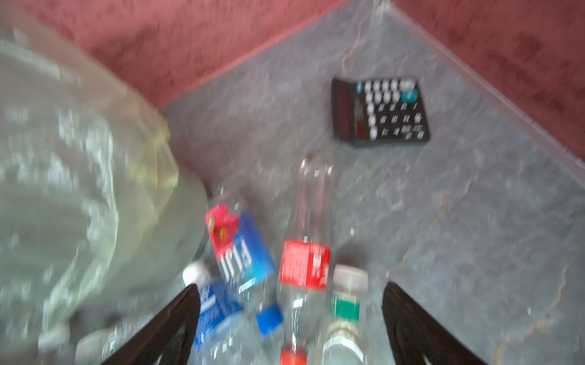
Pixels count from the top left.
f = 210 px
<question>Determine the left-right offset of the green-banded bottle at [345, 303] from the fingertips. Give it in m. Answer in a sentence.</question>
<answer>The horizontal offset in the image from the tool tip to the green-banded bottle at [345, 303] is 0.062 m to the right.</answer>
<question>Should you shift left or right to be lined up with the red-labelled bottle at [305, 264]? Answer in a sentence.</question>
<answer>Relative to my fingers, the red-labelled bottle at [305, 264] is on my right.</answer>
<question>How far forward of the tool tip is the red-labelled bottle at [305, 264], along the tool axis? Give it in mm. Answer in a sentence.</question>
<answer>Projected onto the approach axis, the distance from the fingertips to the red-labelled bottle at [305, 264] comes to 112 mm.</answer>
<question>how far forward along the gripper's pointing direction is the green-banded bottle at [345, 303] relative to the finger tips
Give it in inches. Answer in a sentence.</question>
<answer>Moving straight along its axis, the tool tip reaches the level of the green-banded bottle at [345, 303] after 3.4 in.</answer>
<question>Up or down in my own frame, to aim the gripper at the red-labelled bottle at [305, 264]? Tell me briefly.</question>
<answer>Shift down.</answer>
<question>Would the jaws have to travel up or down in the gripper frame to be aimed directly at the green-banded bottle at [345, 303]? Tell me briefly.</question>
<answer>It's down.</answer>
